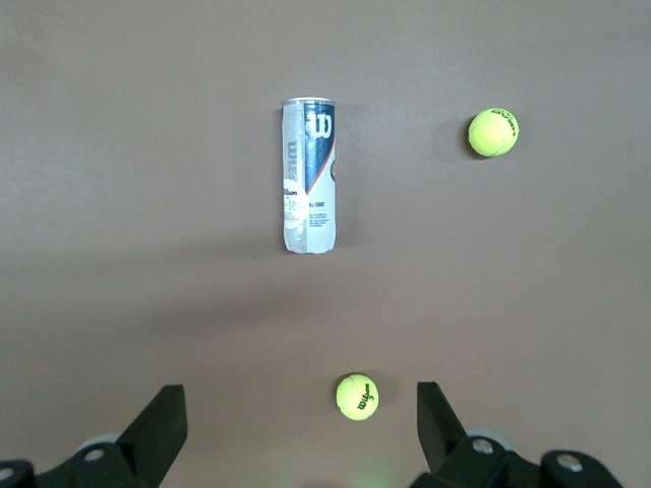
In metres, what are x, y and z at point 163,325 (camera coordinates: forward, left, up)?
(0.636, 0.268, -0.130)

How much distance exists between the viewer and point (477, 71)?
1.864ft

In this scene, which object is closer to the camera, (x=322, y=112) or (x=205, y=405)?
(x=322, y=112)

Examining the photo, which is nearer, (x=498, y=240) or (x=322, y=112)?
(x=322, y=112)

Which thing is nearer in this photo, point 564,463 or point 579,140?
point 564,463

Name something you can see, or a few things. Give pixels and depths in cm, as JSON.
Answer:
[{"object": "can", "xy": [309, 176], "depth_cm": 52.4}]

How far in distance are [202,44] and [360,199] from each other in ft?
1.05

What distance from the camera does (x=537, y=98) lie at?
575 mm

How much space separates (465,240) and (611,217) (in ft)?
0.76

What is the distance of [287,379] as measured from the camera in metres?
0.66

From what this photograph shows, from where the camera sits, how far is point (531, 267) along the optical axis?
624 mm

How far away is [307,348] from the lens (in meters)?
0.65

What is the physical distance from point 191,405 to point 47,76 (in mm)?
552

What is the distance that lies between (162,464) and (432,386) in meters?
0.09

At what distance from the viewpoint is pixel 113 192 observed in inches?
23.44

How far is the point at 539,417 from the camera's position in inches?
26.50

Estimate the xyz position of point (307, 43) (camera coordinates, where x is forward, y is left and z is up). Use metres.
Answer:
(0.559, 0.029, 0.290)

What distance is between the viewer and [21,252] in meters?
0.61
